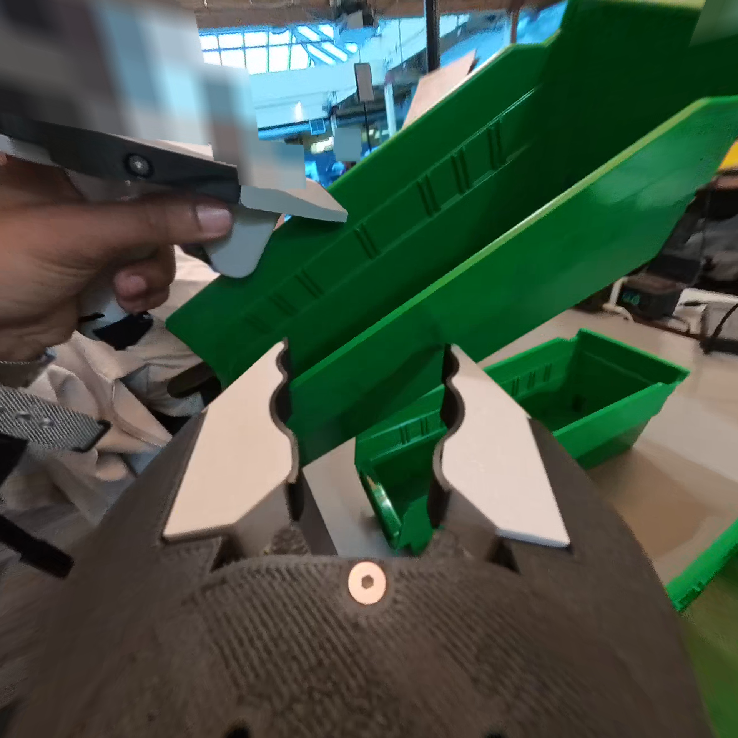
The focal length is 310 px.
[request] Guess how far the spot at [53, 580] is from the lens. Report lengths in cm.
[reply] The spot at [53, 580] sits about 111.0 centimetres away.
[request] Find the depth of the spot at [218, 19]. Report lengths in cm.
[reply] Roughly 416.1 centimetres.
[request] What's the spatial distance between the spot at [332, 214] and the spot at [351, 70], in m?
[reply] My estimate is 6.692 metres.
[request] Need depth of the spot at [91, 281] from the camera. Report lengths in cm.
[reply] 16.3 centimetres, roughly.
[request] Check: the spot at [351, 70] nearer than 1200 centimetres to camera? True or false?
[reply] true
